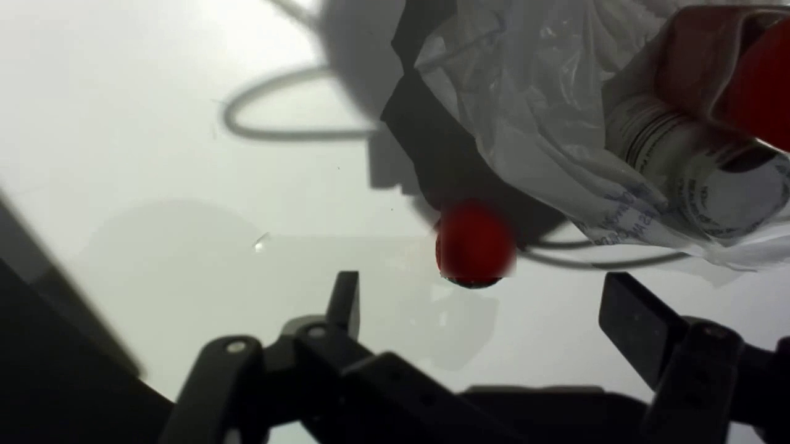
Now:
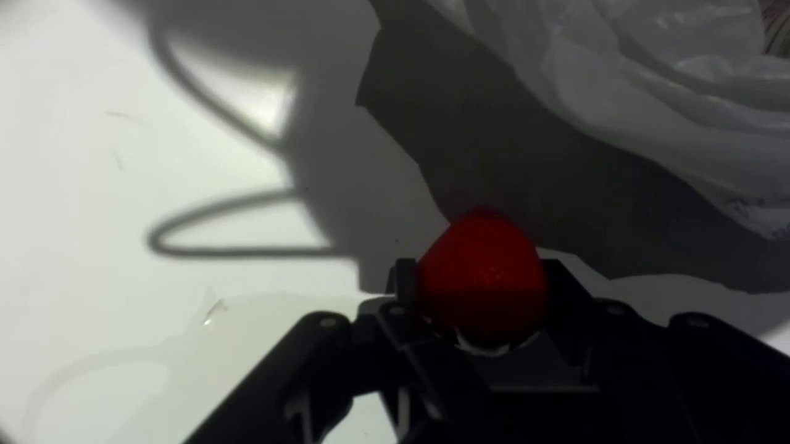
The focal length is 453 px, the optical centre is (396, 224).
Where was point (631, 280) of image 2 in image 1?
[530, 247]
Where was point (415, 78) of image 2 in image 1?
[416, 104]
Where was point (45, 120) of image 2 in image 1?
[163, 93]
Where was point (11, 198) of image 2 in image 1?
[128, 140]
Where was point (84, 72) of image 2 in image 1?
[198, 66]
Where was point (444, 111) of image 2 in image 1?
[431, 127]
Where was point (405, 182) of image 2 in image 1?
[399, 167]
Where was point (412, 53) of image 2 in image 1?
[417, 89]
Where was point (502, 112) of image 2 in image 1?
[467, 133]
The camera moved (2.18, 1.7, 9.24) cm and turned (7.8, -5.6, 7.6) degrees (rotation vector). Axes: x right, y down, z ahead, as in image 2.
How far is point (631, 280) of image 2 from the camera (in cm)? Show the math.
Same point in image 1: (530, 247)
Lens distortion: small
Without the rotation = (530, 247) rotated by (-7.8, 5.6, -7.6) degrees = (588, 289)
Shift in x = 588 - 631 = -43 px
Pixels from centre = 588 - 396 = 192 px
Depth = (focal length * move right - pixels from centre * move ahead) / shift = (453 * 2.18 - 192 * 9.24) / (-43) = (987.54 - 1774.08) / (-43) = -786.54 / (-43) = 18.3 cm
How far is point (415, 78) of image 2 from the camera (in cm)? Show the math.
Same point in image 1: (416, 104)
Lens distortion: small
Without the rotation = (416, 104) rotated by (-7.8, 5.6, -7.6) degrees = (448, 163)
Shift in y = 163 - 78 = 85 px
Pixels from centre = 163 - 224 = -61 px
Depth = (focal length * move down - pixels from centre * move ahead) / shift = (453 * 1.7 - (-61) * 9.24) / 85 = (770.1 - (-563.64)) / 85 = 1333.74 / 85 = 15.7 cm
